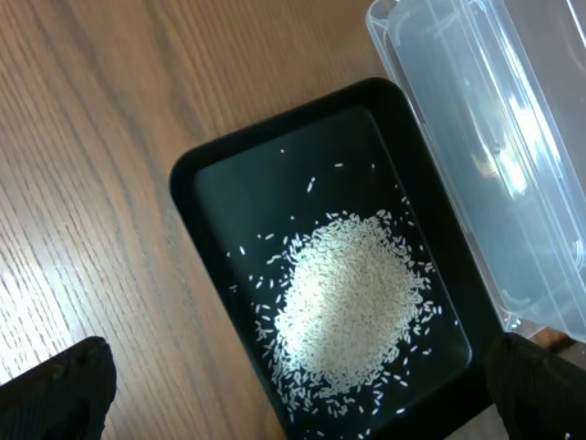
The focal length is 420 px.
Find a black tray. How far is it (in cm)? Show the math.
Pixel: (241, 177)
Opposite edges: (236, 327), (461, 234)
Apparent size = √((461 - 236)² + (327 - 234)²) = 243 px
Actual size ≈ 18.9 cm
Depth = focal length · actual size / apparent size = 420 · 18.9 / 243 = 32.7 cm
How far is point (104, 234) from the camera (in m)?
0.286
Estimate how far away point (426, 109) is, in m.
0.343
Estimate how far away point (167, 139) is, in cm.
29.9
